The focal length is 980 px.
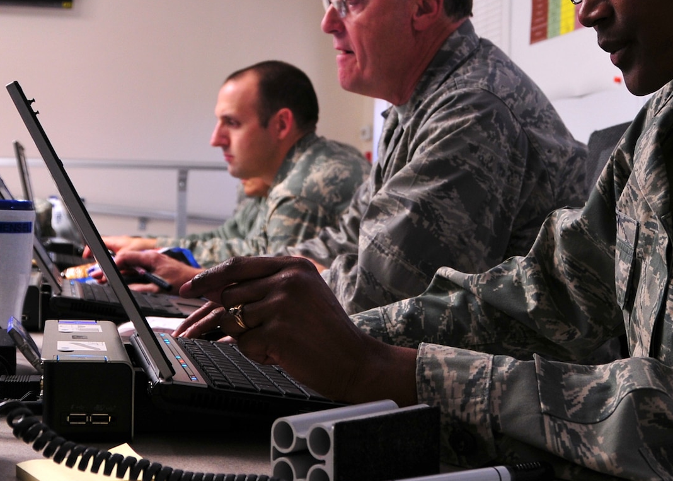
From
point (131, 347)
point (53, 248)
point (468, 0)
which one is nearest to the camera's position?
point (131, 347)

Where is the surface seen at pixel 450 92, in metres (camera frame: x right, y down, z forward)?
(0.20, -0.26, 1.67)

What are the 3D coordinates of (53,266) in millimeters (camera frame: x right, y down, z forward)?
(-450, 42, 1615)

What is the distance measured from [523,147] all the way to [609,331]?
51cm

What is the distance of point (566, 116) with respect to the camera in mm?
2902

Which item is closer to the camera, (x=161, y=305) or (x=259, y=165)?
(x=161, y=305)

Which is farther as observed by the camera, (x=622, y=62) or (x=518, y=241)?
(x=518, y=241)

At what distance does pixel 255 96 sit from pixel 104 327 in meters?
2.23

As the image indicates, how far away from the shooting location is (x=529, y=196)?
162 centimetres

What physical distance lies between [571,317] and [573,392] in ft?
1.37

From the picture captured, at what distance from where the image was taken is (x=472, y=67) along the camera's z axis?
69.1 inches

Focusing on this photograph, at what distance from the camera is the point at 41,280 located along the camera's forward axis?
4.94 feet

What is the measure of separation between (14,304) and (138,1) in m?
4.02

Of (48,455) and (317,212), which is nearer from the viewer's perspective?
(48,455)

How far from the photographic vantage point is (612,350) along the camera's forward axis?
1.34m

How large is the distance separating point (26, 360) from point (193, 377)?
372 mm

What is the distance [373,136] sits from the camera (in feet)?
16.1

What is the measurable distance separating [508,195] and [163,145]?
3.64 metres

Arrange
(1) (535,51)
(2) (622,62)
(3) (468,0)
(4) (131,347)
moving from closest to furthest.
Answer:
1. (4) (131,347)
2. (2) (622,62)
3. (3) (468,0)
4. (1) (535,51)

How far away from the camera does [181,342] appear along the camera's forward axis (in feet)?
3.24

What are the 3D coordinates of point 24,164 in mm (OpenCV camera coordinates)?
(-630, -155, 2049)

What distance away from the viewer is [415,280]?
1.49 meters

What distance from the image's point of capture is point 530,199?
1.62 metres
